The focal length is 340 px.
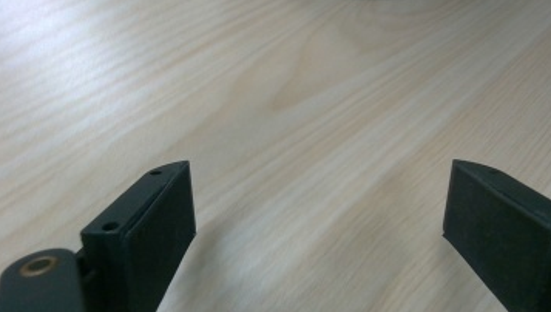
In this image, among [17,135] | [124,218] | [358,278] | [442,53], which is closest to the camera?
[124,218]

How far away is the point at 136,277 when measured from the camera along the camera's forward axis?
6.5 cm

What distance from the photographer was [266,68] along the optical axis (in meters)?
0.158

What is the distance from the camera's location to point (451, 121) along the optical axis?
143 millimetres

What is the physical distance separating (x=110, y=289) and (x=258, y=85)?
108 mm

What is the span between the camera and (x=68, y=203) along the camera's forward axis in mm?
123

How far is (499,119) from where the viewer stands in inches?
5.64

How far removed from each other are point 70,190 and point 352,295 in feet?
0.349

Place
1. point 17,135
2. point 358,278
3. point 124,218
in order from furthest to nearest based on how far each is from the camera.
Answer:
point 17,135 → point 358,278 → point 124,218

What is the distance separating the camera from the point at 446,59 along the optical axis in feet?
0.533

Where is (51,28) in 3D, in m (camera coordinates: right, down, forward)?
(-0.111, -0.064, 0.172)

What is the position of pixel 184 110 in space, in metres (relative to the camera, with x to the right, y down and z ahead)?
(-0.039, -0.019, 0.145)

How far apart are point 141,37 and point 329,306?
5.88 inches

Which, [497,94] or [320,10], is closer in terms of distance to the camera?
[497,94]

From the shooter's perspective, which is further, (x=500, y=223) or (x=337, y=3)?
(x=337, y=3)

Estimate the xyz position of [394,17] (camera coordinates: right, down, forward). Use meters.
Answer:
(0.065, -0.076, 0.179)

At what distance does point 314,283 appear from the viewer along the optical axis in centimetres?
10.9

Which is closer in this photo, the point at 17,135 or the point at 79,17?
the point at 17,135

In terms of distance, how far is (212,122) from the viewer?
0.465 ft

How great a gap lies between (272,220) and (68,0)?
0.165m

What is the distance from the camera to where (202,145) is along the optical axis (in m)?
0.136

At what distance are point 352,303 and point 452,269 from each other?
0.037 m

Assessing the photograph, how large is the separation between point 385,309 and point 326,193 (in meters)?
0.043
